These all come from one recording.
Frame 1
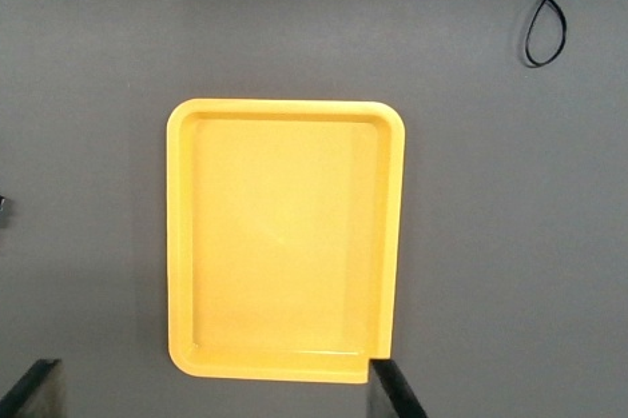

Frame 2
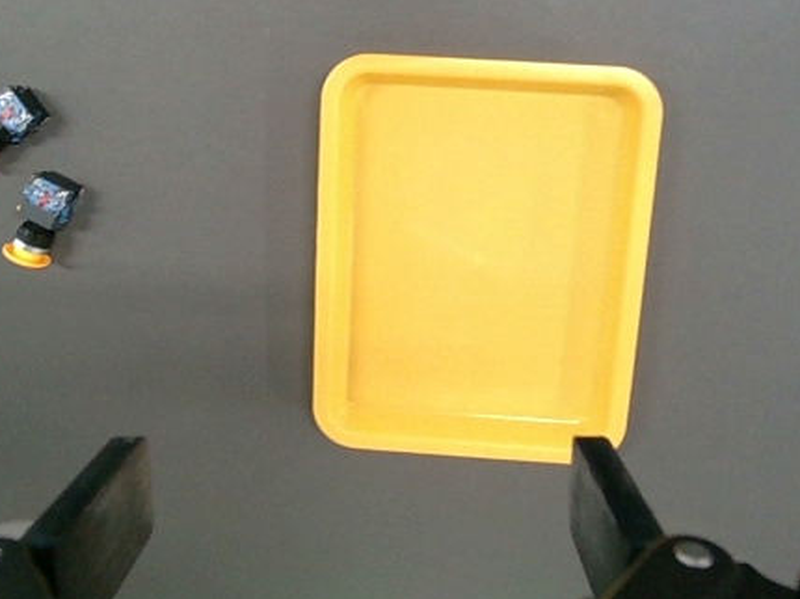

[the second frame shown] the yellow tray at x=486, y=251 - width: 10.5 inches
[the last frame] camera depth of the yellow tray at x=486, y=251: 24.1 inches
